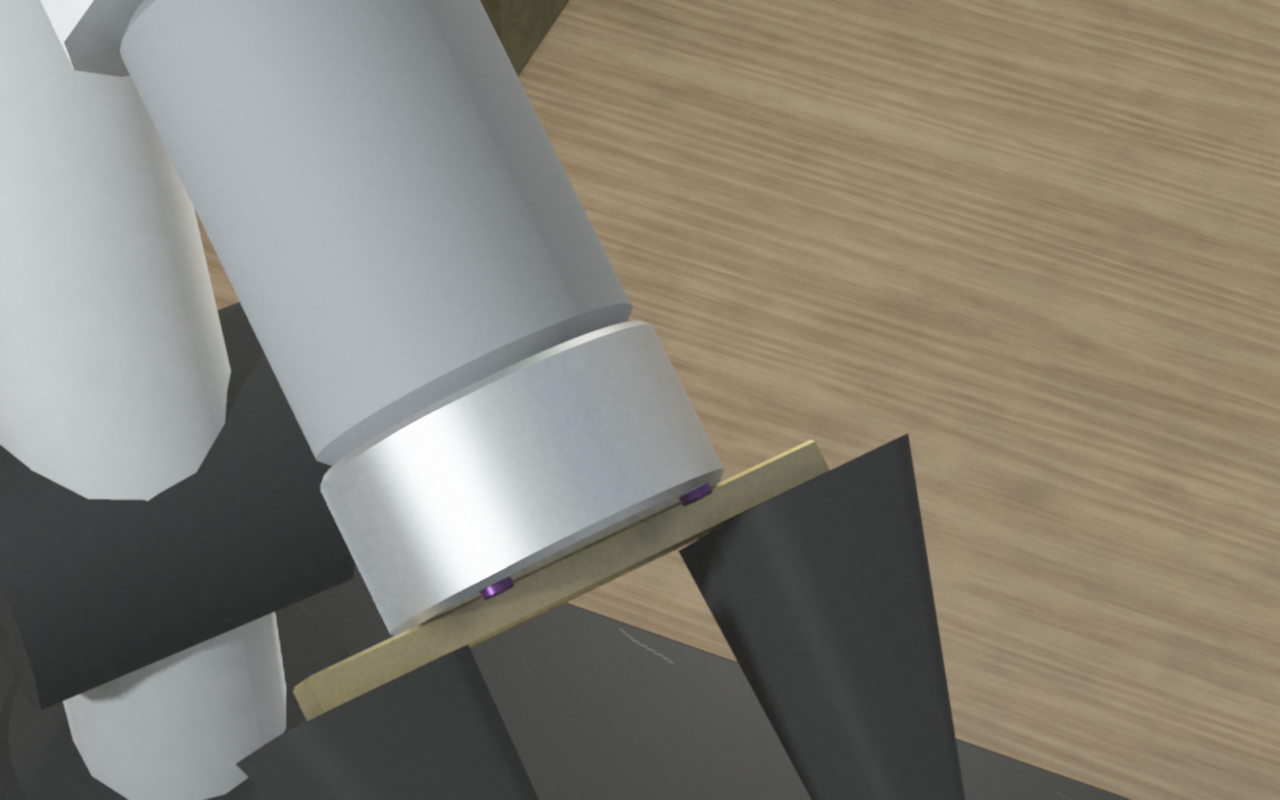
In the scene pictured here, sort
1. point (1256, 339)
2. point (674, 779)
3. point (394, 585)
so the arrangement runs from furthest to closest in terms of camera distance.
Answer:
1. point (1256, 339)
2. point (674, 779)
3. point (394, 585)

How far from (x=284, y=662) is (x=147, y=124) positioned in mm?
245

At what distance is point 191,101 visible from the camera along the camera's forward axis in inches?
14.91

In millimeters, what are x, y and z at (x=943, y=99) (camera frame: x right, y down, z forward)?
(264, -261, 2284)

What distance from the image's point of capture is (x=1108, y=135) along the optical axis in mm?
2258

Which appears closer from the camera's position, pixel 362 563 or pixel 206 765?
pixel 362 563

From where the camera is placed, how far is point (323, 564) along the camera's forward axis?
29.20 inches

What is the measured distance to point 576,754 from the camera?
86.7 cm

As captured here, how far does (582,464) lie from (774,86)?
1.95 metres

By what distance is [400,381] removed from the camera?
369 millimetres

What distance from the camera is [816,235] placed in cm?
217.3

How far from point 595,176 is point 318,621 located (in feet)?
4.53

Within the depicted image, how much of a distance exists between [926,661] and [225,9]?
5.50 inches

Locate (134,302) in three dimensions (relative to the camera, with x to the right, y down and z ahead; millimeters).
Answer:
(-130, -25, 674)

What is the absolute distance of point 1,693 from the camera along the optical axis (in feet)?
2.88

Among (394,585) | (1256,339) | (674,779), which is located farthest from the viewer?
(1256,339)

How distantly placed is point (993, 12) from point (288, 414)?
5.654ft

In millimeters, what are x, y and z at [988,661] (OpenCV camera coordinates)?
(251, 189, 1894)

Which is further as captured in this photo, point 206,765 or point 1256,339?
point 1256,339

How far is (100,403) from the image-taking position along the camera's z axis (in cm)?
68.7

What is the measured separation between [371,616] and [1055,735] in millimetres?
1038

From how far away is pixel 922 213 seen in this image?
2192 mm
